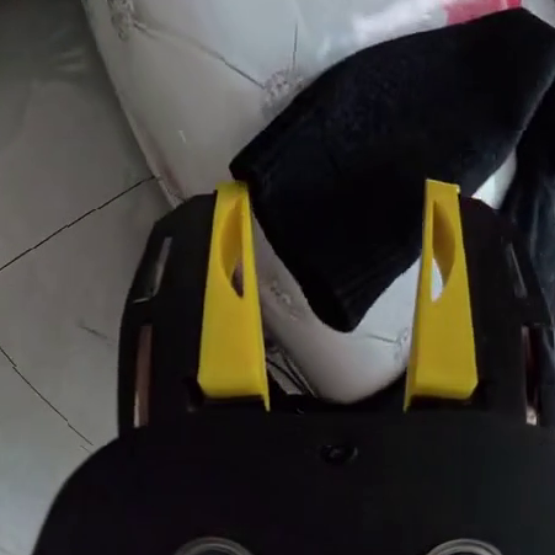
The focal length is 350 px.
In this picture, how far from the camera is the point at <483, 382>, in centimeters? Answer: ~6.4 cm
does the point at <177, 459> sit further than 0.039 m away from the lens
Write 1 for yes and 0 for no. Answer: 1
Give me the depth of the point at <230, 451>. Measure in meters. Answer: ~0.058 m
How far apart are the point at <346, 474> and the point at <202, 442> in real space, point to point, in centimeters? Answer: ~2.4 cm
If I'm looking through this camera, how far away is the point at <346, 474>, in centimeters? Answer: ~5.3 cm
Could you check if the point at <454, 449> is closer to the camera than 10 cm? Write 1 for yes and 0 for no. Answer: 1
